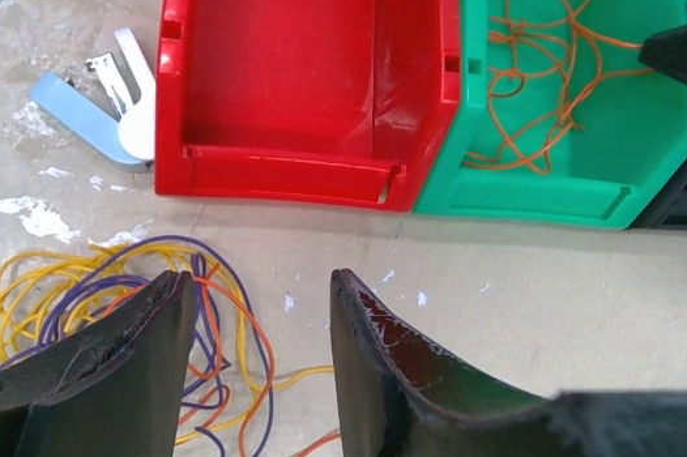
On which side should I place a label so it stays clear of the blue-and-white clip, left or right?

right

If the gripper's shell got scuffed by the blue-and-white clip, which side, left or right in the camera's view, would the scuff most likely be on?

left

